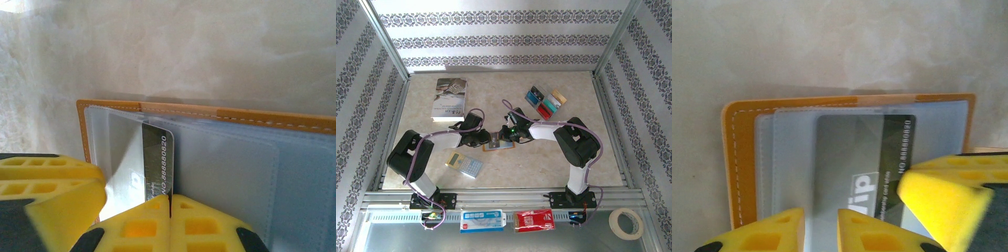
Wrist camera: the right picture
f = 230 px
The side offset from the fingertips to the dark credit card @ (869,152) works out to 2.3 cm to the right.
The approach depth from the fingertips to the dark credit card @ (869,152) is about 2.4 cm.
